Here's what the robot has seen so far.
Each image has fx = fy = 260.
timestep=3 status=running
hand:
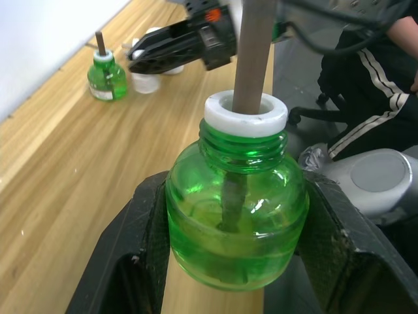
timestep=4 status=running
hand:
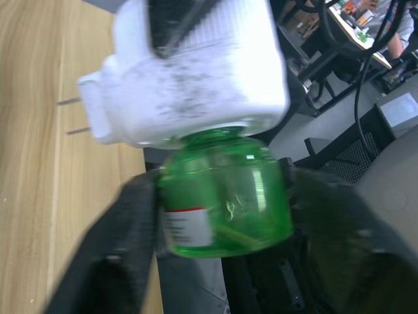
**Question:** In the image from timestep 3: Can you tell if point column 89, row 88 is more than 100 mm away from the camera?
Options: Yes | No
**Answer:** Yes

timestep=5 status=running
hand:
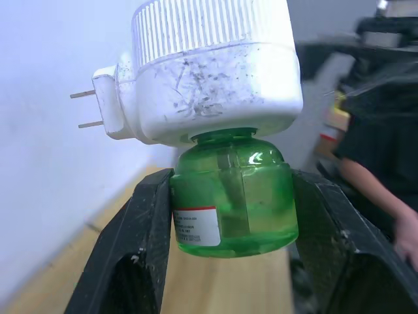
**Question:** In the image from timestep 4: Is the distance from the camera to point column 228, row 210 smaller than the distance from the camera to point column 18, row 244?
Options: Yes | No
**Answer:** Yes

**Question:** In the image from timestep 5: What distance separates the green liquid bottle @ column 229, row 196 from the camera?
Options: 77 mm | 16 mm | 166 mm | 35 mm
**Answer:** 77 mm

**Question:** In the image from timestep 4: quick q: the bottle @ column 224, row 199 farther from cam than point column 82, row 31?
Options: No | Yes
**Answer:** No

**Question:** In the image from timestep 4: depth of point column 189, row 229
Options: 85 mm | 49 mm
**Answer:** 85 mm

